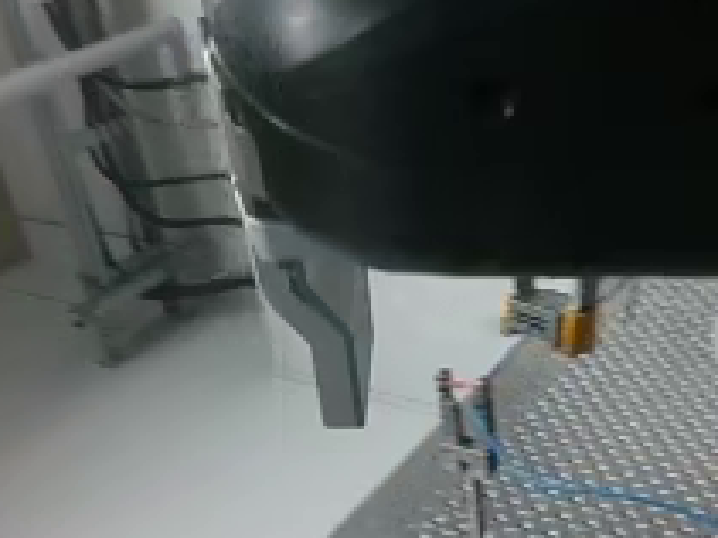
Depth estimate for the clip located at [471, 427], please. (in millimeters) Looks like 585 mm.
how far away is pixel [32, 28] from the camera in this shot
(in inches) The depth is 85.0 in.
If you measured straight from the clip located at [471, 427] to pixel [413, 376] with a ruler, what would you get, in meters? About 1.452 m apart.
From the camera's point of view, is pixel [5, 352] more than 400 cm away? No
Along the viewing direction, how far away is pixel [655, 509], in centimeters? That's 68.8 cm.
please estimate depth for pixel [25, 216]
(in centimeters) Estimated at 294.2 cm.
